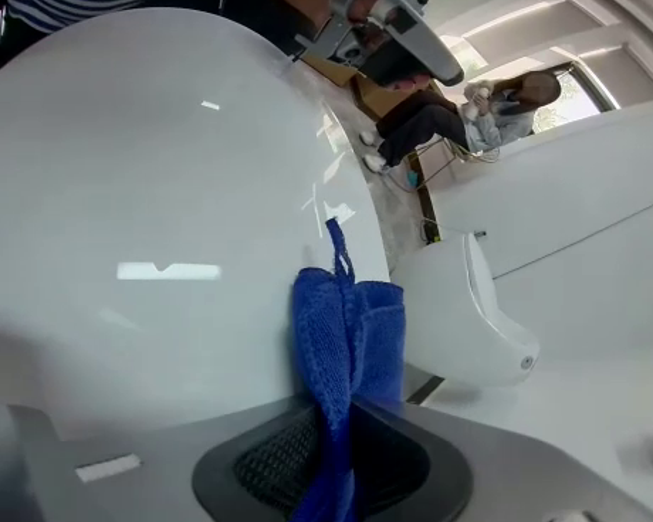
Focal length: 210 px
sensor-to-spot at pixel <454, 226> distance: 149.5 centimeters
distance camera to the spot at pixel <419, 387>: 102.9 centimeters
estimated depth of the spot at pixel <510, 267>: 116.1 centimeters
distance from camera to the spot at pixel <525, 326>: 101.9 centimeters
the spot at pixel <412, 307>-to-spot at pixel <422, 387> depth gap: 15.7 centimeters
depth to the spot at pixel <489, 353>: 59.2 centimeters
